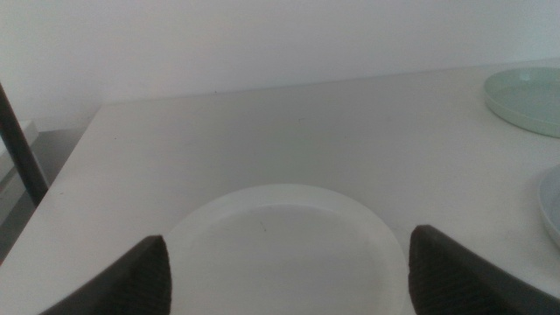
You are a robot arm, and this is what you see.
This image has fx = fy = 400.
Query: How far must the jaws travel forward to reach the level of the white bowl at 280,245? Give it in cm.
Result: 17.6 cm.
